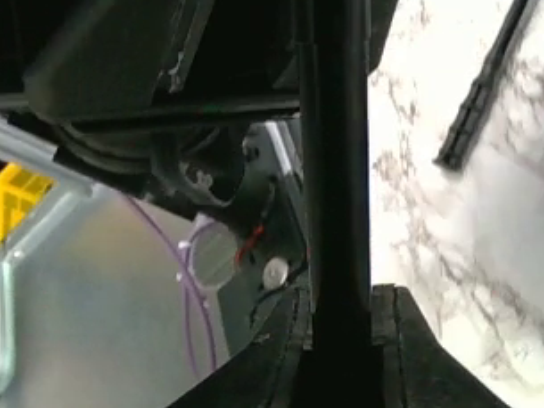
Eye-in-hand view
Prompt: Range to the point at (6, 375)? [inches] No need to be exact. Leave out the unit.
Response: 35

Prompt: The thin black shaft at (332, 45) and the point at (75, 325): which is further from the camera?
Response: point at (75, 325)

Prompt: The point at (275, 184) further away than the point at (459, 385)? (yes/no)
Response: yes

